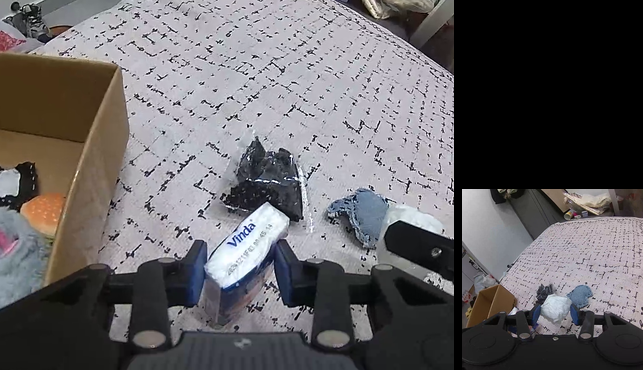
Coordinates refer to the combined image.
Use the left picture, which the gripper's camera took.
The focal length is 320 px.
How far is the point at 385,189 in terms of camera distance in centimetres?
29.7

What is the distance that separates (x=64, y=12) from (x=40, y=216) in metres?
1.362

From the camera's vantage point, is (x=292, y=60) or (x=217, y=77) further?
(x=292, y=60)

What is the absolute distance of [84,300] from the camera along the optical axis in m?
0.074

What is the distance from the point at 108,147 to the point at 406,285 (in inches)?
7.28

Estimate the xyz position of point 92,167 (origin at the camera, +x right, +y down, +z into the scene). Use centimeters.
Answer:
(-7.7, -0.9, 16.8)

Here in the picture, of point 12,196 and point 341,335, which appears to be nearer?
point 341,335

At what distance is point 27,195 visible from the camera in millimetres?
205

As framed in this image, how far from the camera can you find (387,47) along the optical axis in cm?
49.8

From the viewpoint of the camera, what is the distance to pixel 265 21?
444mm

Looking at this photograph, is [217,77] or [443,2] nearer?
[217,77]

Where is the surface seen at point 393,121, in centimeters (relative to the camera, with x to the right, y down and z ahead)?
(21.9, -8.3, 36.7)

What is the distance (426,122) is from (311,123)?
0.209m

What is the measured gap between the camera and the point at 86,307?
0.231ft

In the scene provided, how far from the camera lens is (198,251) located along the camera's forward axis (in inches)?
4.87

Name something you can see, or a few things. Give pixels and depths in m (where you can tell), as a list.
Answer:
- open cardboard box [13,127]: 0.242 m
- clear bag [266,180]
- patterned bedspread [288,67]: 0.380 m
- burger toy [42,211]: 0.185 m

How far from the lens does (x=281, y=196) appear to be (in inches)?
9.82

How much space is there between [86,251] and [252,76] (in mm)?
270
